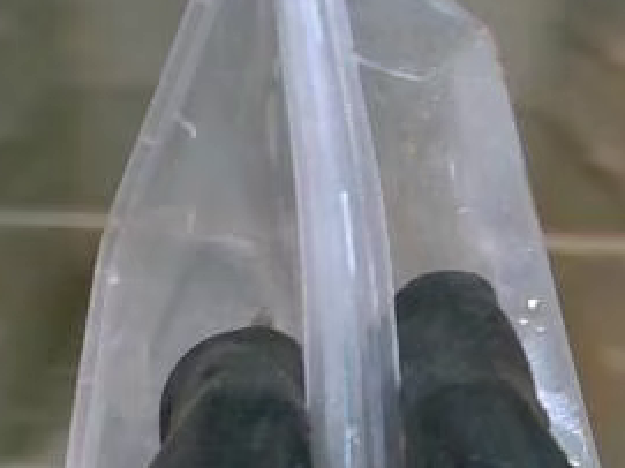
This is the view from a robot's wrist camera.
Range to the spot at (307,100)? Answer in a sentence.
From where the picture was taken, the spot at (307,100) is about 9.8cm away.
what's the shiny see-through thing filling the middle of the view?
it looks like a clear plastic bag.
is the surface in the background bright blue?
no, the background is a brownish, greenish color.
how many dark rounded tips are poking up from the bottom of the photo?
there are two dark rounded tips.
